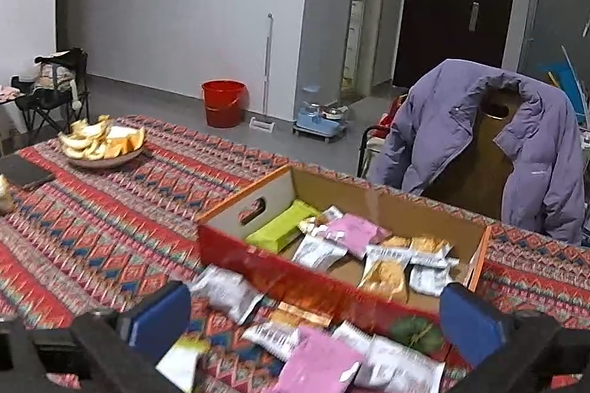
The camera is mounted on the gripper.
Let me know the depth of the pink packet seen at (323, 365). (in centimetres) It's 38.6 centimetres away.
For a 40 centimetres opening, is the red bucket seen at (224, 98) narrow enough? yes
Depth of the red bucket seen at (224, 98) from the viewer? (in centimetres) It's 314.1 centimetres away.
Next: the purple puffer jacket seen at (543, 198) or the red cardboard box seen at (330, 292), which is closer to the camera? Closer: the red cardboard box
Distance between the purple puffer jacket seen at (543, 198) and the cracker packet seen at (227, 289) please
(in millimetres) Approximately 1035 millimetres.
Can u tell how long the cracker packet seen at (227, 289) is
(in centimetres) Around 7.3 centimetres long.
